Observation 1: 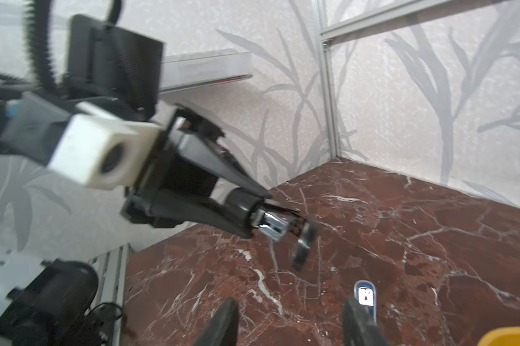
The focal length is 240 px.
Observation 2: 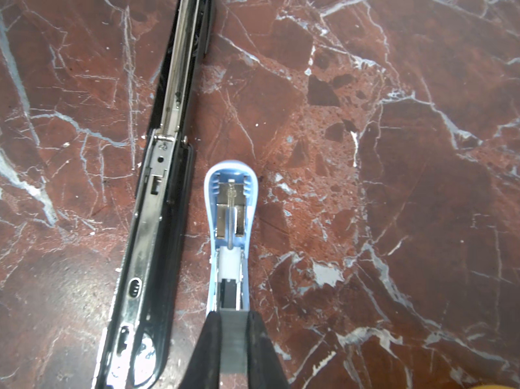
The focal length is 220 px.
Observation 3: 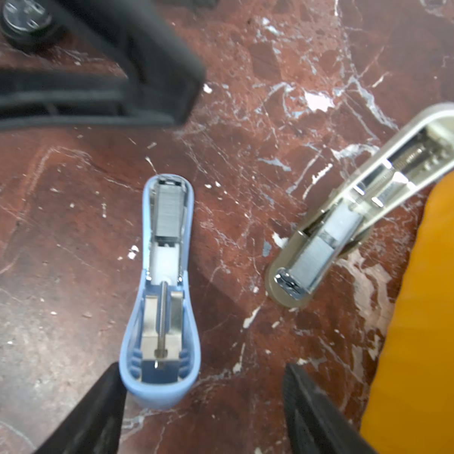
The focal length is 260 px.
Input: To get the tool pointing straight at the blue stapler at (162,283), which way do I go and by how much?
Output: 1.7 cm to the left, 1.1 cm up.
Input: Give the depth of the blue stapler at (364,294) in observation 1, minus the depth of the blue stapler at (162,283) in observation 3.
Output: 19.5 cm.
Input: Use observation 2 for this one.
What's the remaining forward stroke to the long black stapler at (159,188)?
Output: 6.3 cm.
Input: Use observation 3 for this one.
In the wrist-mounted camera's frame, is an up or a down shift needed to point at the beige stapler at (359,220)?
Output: Up.
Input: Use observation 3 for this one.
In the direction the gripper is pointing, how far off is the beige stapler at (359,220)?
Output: 6.1 cm.
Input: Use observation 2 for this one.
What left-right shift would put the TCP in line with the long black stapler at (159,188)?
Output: 4.2 cm to the left.
